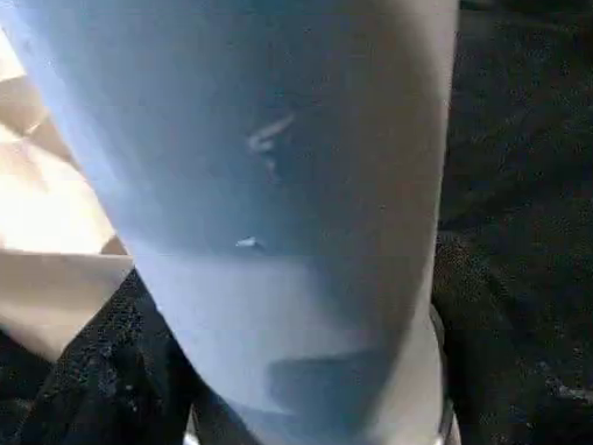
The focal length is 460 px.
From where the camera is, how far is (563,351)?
0.212ft

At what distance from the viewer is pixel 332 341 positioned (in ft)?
0.208

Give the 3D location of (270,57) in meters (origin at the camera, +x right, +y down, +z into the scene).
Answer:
(-0.002, -0.016, 0.044)

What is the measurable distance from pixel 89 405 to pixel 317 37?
5.5cm

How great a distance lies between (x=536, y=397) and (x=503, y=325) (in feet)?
0.039

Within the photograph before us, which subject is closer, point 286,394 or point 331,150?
point 331,150

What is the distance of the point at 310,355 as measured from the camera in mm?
64

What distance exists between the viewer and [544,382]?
64 millimetres

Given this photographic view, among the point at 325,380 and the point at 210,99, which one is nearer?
the point at 210,99

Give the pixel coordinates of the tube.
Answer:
(261,170)

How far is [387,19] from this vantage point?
0.147ft

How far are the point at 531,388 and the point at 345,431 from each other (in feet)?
0.095

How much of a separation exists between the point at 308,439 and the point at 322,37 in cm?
6.2

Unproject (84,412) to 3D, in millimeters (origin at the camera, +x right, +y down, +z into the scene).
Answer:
(-29, 26, 61)

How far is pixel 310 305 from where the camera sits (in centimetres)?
5.9

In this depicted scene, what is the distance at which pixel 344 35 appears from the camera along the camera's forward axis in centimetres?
4.4

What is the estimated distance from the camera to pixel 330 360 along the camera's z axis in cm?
6.5
